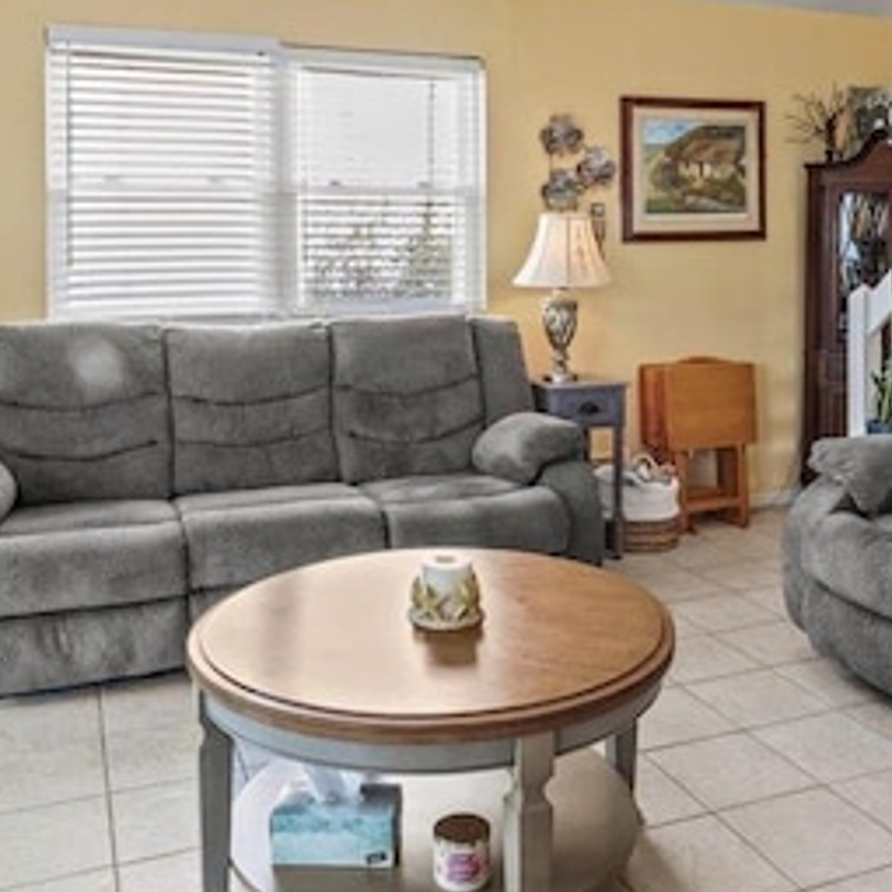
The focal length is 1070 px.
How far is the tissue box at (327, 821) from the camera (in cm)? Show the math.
Opposite edges: (268, 826), (400, 826)
Physical size ~ 25.2 cm
Size in pixels = 400 - 268 = 132 px
Distance = focal length * physical size / size in pixels = 1070 * 25.2 / 132 = 204.3 cm
